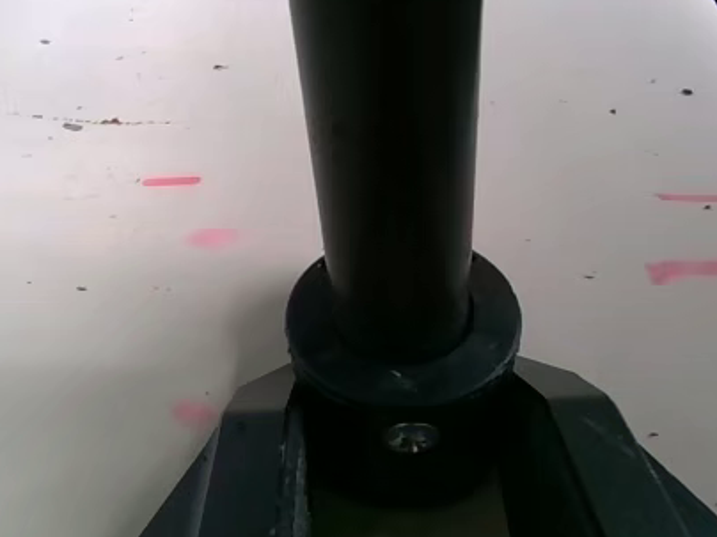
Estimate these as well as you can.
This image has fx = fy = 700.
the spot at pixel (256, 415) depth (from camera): 7.5 centimetres
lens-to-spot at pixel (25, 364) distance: 10.7 centimetres
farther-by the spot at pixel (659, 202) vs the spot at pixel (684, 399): 3.4 centimetres
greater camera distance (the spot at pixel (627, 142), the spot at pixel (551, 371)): the spot at pixel (627, 142)
